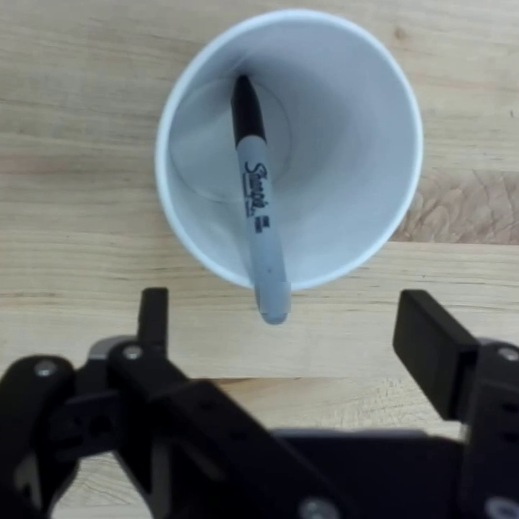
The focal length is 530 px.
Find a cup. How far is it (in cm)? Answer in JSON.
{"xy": [351, 153], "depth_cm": 21.0}
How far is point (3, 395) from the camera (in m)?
0.104
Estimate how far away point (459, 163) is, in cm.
29.3
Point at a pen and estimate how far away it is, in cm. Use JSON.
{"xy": [259, 200], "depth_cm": 19.0}
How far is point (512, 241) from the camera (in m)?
0.312
